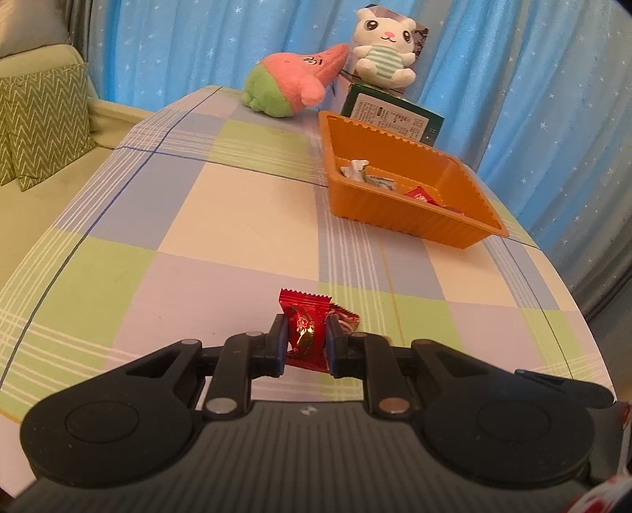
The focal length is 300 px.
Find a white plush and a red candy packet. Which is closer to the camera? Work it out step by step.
White plush: pixel (385, 47), depth ~ 45.1 cm
Red candy packet: pixel (306, 330), depth ~ 14.6 cm
Comparison: 14.6 < 45.1
Closer: red candy packet
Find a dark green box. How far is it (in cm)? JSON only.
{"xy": [391, 115], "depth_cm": 50.1}
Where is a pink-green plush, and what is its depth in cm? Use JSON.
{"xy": [292, 81], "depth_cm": 50.1}
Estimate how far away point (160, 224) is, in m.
0.257
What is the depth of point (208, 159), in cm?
36.6
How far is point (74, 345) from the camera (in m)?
0.148
